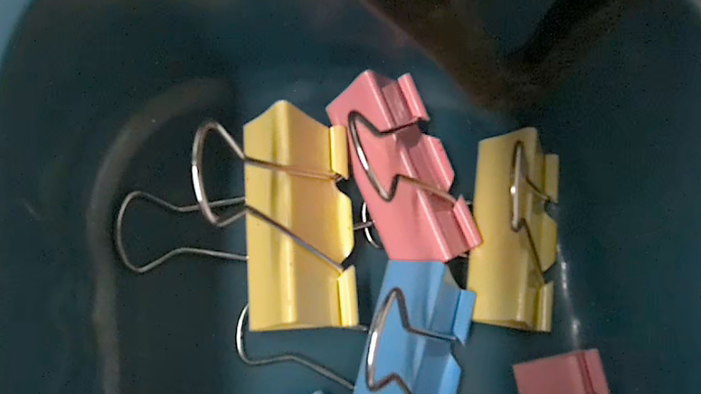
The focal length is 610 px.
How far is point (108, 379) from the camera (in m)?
0.14
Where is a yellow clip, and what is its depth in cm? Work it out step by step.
Location: (516, 169)
Endpoints: (508, 325), (520, 129)
Size in the image = sqrt((520 - 508)**2 + (325 - 129)**2) = 196 px
Real size ~ 5.2 cm
Depth = focal length * real size / size in the image = 610 * 5.2 / 196 = 16.2 cm
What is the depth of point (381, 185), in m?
0.16
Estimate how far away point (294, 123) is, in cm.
15.4
